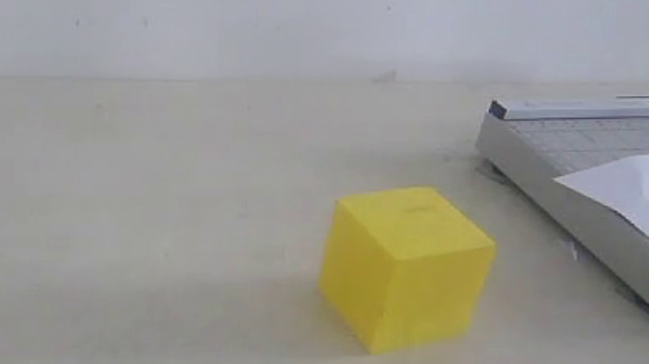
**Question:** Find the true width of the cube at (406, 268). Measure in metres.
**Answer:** Probably around 0.091 m.

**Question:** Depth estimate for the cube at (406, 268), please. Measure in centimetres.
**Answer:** That's 37.4 cm.

